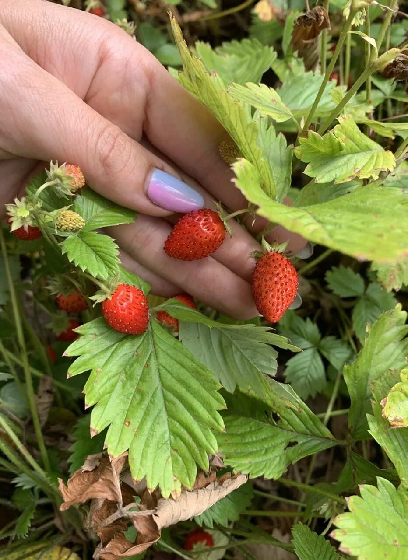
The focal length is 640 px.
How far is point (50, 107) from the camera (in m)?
0.188
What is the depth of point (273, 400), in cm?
20.7
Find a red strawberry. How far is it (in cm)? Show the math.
Position in the image: (274, 285)
Edge pixels: (272, 322), (275, 251)
Size in pixels = √((275 − 272)² + (322 − 251)²) = 71 px
Physical size ≈ 2.1 cm
Depth = focal length × physical size ÷ size in pixels = 640 × 2.1 ÷ 71 = 18.9 cm
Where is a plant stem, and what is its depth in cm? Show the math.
Position in the image: (330, 67)
Edge pixels: (304, 130), (353, 9)
Size in pixels = √((353 − 304)² + (130 − 9)²) = 131 px
Physical size ≈ 3.5 cm
Depth = focal length × physical size ÷ size in pixels = 640 × 3.5 ÷ 131 = 17.1 cm
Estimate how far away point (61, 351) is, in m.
0.260
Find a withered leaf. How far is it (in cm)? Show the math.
Position in the image: (93, 481)
Edge pixels: (59, 508), (125, 460)
Size in pixels = √((125 − 59)² + (508 − 460)²) = 82 px
Physical size ≈ 2.4 cm
Depth = focal length × physical size ÷ size in pixels = 640 × 2.4 ÷ 82 = 18.7 cm
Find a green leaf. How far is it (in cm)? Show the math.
Position in the image: (223, 110)
Edge pixels: (171, 21), (274, 195)
Size in pixels = √((274 − 171)² + (195 − 21)²) = 202 px
Physical size ≈ 5.6 cm
Depth = focal length × physical size ÷ size in pixels = 640 × 5.6 ÷ 202 = 17.7 cm
